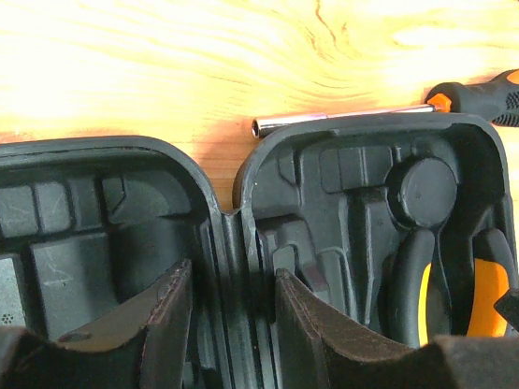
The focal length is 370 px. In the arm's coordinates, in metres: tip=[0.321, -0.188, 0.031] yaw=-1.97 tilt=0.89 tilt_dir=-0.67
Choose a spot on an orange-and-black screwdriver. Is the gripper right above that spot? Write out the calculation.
Orange-and-black screwdriver: at (500, 98)
Where the gripper would land: (233, 273)
Gap right in the picture ~ 0.140 m
Gap up in the picture ~ 0.087 m
Picture right, in the arm's axes = (cos(yaw), sin(yaw)) = (cos(-1.97), sin(-1.97)) = (-0.389, -0.921)
Picture up, in the arm's axes = (-sin(yaw), cos(yaw)) = (0.921, -0.389)
Move = gap right * picture right + gap up * picture up = 0.140 * (-0.389, -0.921) + 0.087 * (0.921, -0.389) = (0.026, -0.163) m
Goal = tip + move = (0.321, -0.188) + (0.026, -0.163) = (0.347, -0.351) m
Length of the move = sqrt(0.026**2 + (-0.163)**2) = 0.165 m
Lined up (within 0.02 m)? 0.165 >= 0.02, so no
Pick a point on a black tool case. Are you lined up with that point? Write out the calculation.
Black tool case: at (99, 245)
Where the gripper would land: (233, 273)
Gap right in the picture ~ -0.052 m
Gap up in the picture ~ 0.011 m
Picture right, in the arm's axes = (cos(yaw), sin(yaw)) = (cos(-1.97), sin(-1.97)) = (-0.389, -0.921)
Picture up, in the arm's axes = (-sin(yaw), cos(yaw)) = (0.921, -0.389)
Move = gap right * picture right + gap up * picture up = -0.052 * (-0.389, -0.921) + 0.011 * (0.921, -0.389) = (0.030, 0.044) m
Goal = tip + move = (0.321, -0.188) + (0.030, 0.044) = (0.351, -0.144) m
Length of the move = sqrt(0.030**2 + 0.044**2) = 0.053 m
Lined up (within 0.02 m)? 0.053 >= 0.02, so no
